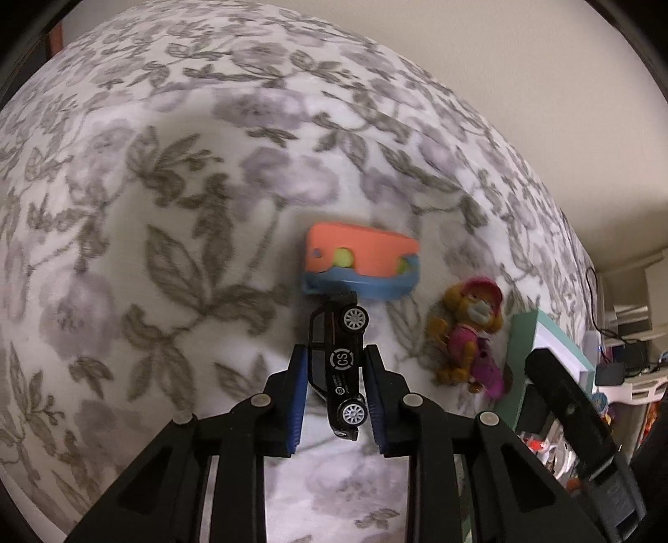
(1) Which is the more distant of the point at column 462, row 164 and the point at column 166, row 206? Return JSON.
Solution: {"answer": "point at column 462, row 164"}
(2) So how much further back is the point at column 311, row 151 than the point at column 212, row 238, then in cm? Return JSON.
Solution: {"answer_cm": 3.3}
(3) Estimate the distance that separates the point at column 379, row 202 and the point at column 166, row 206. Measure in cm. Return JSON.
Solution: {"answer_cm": 14.0}
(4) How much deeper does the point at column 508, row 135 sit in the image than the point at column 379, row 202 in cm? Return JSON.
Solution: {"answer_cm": 12.6}
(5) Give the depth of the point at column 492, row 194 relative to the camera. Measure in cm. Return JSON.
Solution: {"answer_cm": 22.1}
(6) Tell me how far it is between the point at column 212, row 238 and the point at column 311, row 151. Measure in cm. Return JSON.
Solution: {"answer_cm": 9.2}
